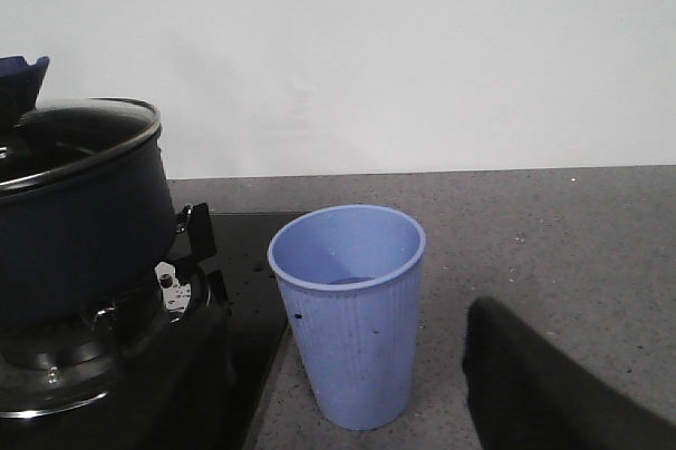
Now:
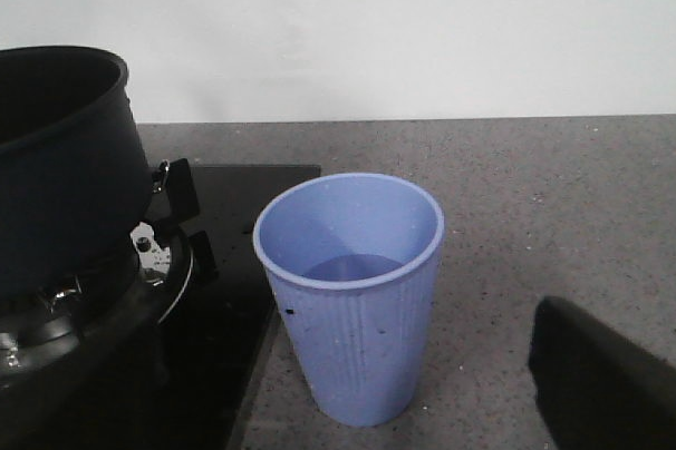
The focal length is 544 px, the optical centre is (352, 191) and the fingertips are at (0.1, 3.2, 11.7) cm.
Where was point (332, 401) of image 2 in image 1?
[335, 404]
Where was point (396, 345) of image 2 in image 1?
[388, 346]
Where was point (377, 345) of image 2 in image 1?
[372, 345]
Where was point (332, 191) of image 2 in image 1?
[334, 219]
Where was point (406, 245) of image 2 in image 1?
[396, 262]
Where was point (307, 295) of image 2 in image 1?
[312, 298]
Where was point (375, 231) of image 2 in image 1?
[371, 255]
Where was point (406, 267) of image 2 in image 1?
[394, 273]
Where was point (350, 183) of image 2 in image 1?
[349, 213]
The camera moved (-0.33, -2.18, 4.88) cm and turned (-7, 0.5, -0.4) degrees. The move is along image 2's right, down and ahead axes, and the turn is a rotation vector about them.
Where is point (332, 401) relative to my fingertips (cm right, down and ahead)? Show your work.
Same point in image 1: (335, 404)
Lens distortion: small
Corrected for the turn = (335, 404) rotated by (7, -0.5, 0.4) degrees = (330, 330)
Shift in y = 330 - 401 = -71 px
Pixels from centre = 330 - 191 = 139 px
Depth = (focal length × move down - pixels from centre × move ahead) / shift = (544 × (-2.18) - 139 × 4.88) / (-71) = (-1185.92 - 678.32) / (-71) = -1864.24 / (-71) = 26.3 cm
Right of the camera = (x - centre x) × depth / focal length = (332 - 352) × 26.3 / 544 = -1.0 cm
Down from the camera = (y - centre y) × depth / focal length = (401 - 191) × 26.3 / 544 = 10.2 cm
From the fingertips = (right, down, depth) - fingertips = (-1.0, 10.2, 26.3) - (0.1, 3.2, 11.7) = (-1.1, 7.0, 14.6) cm
If I closed now, would that point be between the fingertips? no
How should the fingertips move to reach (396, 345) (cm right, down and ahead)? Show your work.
Same point in image 1: (388, 346)
Lens distortion: small
Corrected for the turn = (388, 346) rotated by (7, -0.5, 0.4) degrees = (382, 276)
Shift in y = 276 - 345 = -69 px
Pixels from centre = 276 - 191 = 85 px
Depth = (focal length × move down - pixels from centre × move ahead) / shift = (544 × (-2.18) - 85 × 4.88) / (-69) = (-1185.92 - 414.8) / (-69) = -1600.72 / (-69) = 23.2 cm
Right of the camera = (x - centre x) × depth / focal length = (396 - 352) × 23.2 / 544 = 1.9 cm
Down from the camera = (y - centre y) × depth / focal length = (345 - 191) × 23.2 / 544 = 6.6 cm
From the fingertips = (right, down, depth) - fingertips = (1.9, 6.6, 23.2) - (0.1, 3.2, 11.7) = (1.8, 3.4, 11.5) cm
If I closed now, would that point be between the fingertips? no
